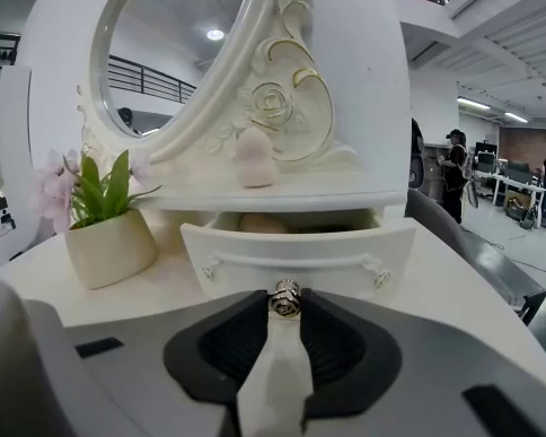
Checking: how far is the surface at <207, 94> from my camera right now? [cm]
21.1 centimeters
What's the range from the camera to the small white drawer at pixel <298, 254>? [cm]
10.9 centimeters
Depth of the surface at <139, 223> from the viewer? [cm]
19.8 centimeters
Need the closer of the surface at <322, 263> and the surface at <405, 341> to the camera.
the surface at <405, 341>
What's the range from the camera to the surface at <232, 308>? [cm]
8.4 centimeters
farther from camera: the surface at <234, 331> or the surface at <164, 108>?
the surface at <164, 108>
